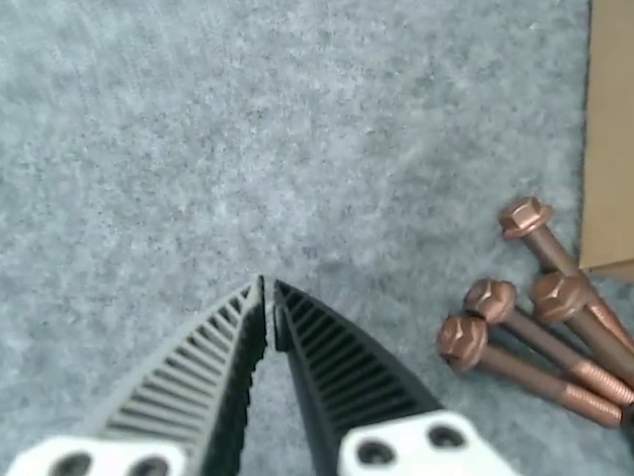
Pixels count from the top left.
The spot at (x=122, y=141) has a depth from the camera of 0.173 metres.
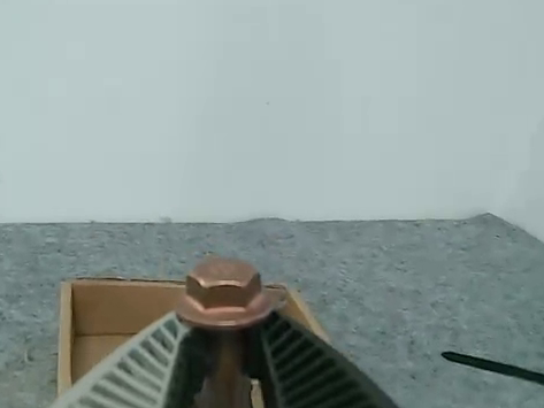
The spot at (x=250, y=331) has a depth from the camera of 0.110 metres.
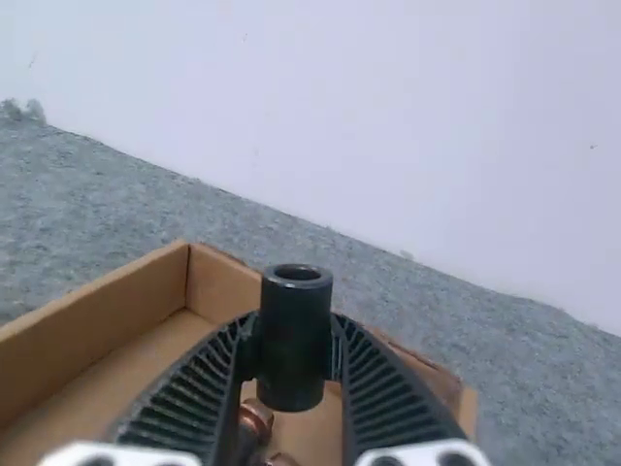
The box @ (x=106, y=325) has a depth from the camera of 0.186 metres.
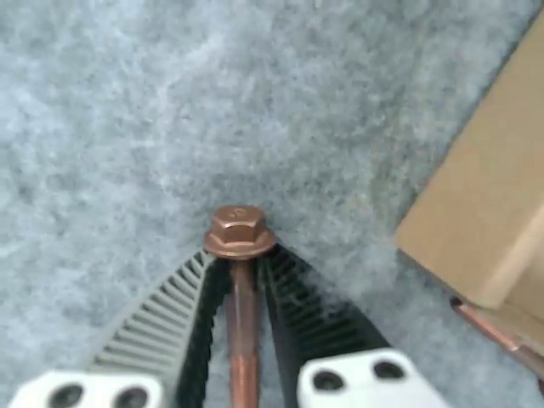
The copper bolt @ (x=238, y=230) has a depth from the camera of 0.104 metres.
